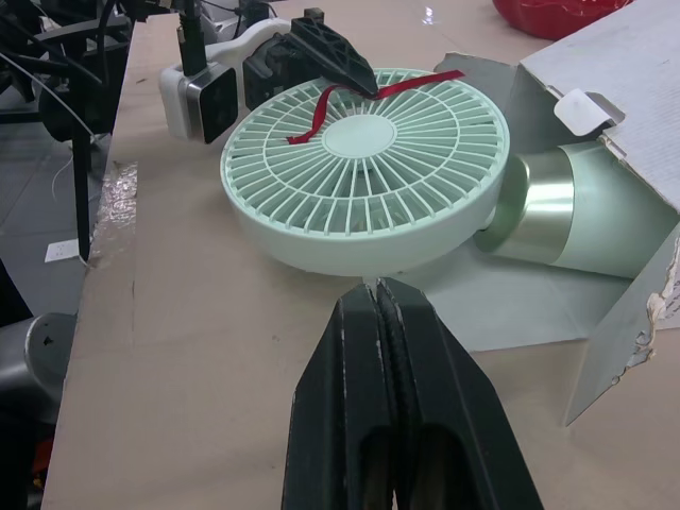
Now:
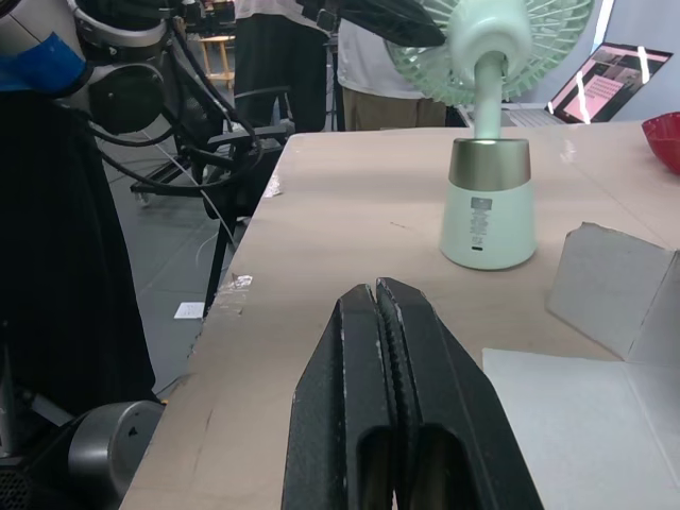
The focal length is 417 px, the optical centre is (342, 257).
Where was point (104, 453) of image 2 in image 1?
[22, 367]
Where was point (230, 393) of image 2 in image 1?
[148, 264]
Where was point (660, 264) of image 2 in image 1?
[506, 80]
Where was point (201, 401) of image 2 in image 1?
[119, 276]
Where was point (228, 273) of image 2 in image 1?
[110, 164]
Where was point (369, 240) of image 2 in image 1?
hidden
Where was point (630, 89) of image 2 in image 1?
out of view
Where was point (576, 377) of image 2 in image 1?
hidden
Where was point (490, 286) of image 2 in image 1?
hidden
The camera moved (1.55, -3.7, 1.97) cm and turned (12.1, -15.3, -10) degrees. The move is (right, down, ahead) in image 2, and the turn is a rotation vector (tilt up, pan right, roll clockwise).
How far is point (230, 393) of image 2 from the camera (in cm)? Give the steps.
In image 1: (148, 264)
Lens distortion: small
With the camera's turn undone = (148, 264) rotated by (-12.1, 15.3, 10) degrees = (263, 327)
Shift in y = 327 - 393 = -66 px
Pixels from centre = 327 - 257 = 70 px
Depth = (focal length · move down - pixels from centre · move ahead) / shift = (417 · (-3.7) - 70 · 1.97) / (-66) = (-1542.9 - 137.9) / (-66) = -1680.8 / (-66) = 25.5 cm
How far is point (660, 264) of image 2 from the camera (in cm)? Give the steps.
In image 1: (506, 80)
Lens distortion: small
With the camera's turn undone = (506, 80) rotated by (-12.1, 15.3, 10) degrees = (662, 200)
Shift in y = 200 - 264 = -64 px
Pixels from centre = 200 - 257 = -57 px
Depth = (focal length · move down - pixels from centre · move ahead) / shift = (417 · (-3.7) - (-57) · 1.97) / (-64) = (-1542.9 - (-112.29)) / (-64) = -1430.61 / (-64) = 22.4 cm
